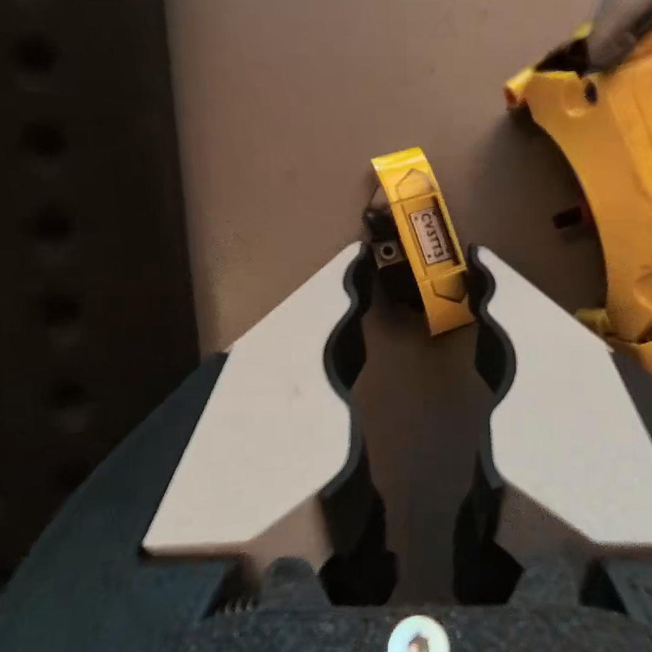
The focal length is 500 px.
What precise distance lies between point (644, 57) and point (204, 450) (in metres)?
0.121

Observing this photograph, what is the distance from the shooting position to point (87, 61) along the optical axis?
0.143 metres

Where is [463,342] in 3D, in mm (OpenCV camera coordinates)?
(44, 5, 153)

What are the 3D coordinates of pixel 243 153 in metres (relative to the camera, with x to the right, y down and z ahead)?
(-0.023, -0.053, 0.157)

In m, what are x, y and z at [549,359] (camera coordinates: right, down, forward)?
(0.041, 0.006, 0.086)

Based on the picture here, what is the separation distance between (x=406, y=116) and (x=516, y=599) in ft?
0.447

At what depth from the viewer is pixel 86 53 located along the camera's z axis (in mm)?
143

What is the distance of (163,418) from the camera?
0.089 meters

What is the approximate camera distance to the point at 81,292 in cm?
14.4

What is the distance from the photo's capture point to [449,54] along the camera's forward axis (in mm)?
149

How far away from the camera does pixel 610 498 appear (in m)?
0.063

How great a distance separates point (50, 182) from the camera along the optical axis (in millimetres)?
143

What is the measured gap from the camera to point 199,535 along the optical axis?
0.229 feet

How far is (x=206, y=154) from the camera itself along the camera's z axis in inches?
6.24

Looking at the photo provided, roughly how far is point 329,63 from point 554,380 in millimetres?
121
